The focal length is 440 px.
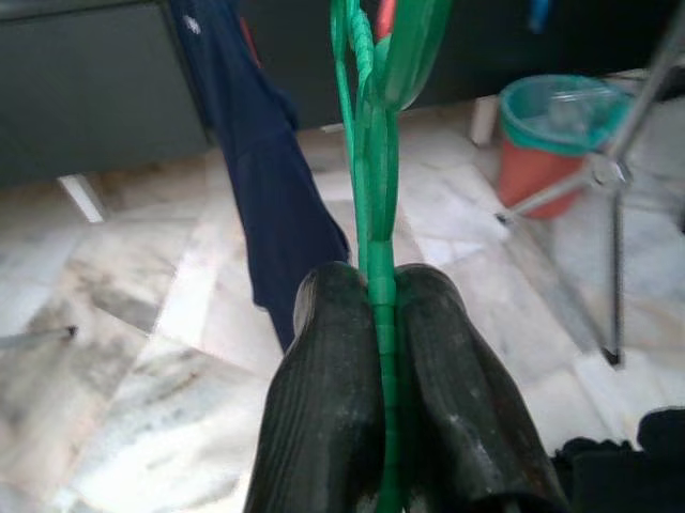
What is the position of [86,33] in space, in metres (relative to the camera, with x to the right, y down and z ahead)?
(-0.484, -0.411, 0.796)

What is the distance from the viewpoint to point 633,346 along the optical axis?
33.47 inches

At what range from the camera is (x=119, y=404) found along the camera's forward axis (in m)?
0.842

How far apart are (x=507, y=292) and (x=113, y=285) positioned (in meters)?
0.904

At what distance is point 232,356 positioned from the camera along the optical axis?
0.890 m

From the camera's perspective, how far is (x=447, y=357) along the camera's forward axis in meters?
0.063

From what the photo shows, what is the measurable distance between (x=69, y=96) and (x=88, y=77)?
5.8cm

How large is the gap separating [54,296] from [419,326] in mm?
1184

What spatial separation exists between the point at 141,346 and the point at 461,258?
73.3cm

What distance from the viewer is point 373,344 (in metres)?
0.067

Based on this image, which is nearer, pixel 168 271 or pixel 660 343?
pixel 660 343

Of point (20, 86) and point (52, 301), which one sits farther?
point (52, 301)

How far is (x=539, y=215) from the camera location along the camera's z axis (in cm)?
106.0

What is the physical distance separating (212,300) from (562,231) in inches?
33.09

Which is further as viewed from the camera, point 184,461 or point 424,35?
point 184,461

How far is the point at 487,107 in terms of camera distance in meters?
1.183

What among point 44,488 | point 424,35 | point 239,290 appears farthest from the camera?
point 239,290

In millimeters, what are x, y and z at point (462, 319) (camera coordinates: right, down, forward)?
(18, 10, 70)

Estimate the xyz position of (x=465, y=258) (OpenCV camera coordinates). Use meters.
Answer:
(0.271, 0.004, 1.012)

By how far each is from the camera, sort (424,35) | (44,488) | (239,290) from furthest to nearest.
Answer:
(239,290), (44,488), (424,35)

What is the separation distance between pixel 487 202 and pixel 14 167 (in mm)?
1091

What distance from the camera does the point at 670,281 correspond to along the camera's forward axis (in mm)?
938

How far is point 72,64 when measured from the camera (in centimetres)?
81.6
